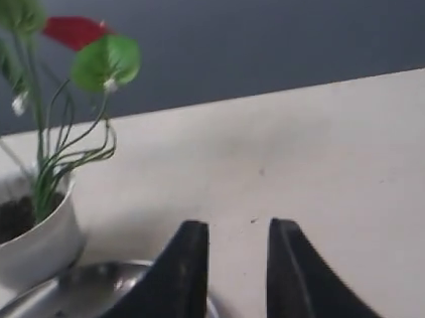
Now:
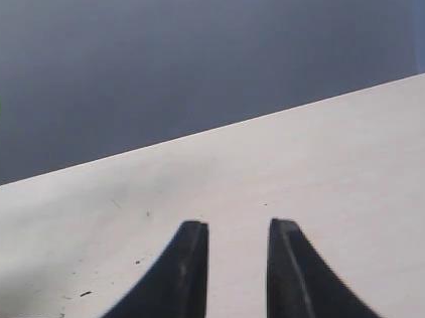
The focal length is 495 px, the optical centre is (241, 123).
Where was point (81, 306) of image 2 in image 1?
hidden
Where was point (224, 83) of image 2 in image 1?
[339, 27]
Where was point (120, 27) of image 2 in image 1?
out of view
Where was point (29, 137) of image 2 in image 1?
[146, 67]
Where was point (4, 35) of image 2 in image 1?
out of view
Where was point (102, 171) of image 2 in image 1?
[217, 117]
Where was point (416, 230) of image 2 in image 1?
out of view
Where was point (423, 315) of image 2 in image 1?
out of view
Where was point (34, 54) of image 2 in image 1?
out of view
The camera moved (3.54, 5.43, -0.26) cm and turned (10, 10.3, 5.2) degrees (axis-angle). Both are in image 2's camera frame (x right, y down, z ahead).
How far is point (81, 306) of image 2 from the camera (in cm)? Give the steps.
In image 1: hidden, so can't triangulate
Estimated depth: about 43.3 cm
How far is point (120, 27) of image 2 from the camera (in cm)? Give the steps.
In image 1: out of view, so can't triangulate
Estimated depth: about 86.8 cm
